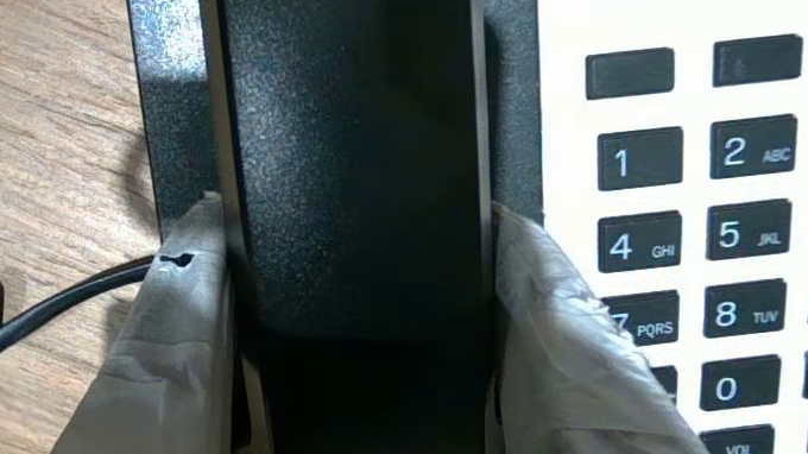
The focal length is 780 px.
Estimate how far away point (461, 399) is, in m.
0.092
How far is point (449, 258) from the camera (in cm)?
9.0
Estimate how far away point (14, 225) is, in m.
0.192
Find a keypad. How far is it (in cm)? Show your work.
Position in the image: (759, 231)
Edges: (707, 233), (789, 225)
Size in the image = √((789 − 707)² + (233 − 225)²) = 82 px
Physical size ≈ 1.5 cm
Depth = focal length × physical size / size in the image = 780 × 1.5 / 82 = 14.3 cm
